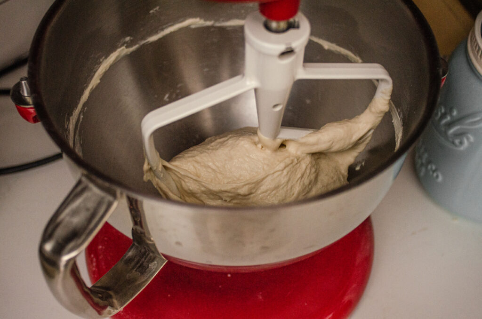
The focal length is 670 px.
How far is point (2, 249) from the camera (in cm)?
41.2
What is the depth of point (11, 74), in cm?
48.3
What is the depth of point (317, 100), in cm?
42.3
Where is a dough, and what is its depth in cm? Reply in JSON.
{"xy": [267, 167], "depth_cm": 38.3}
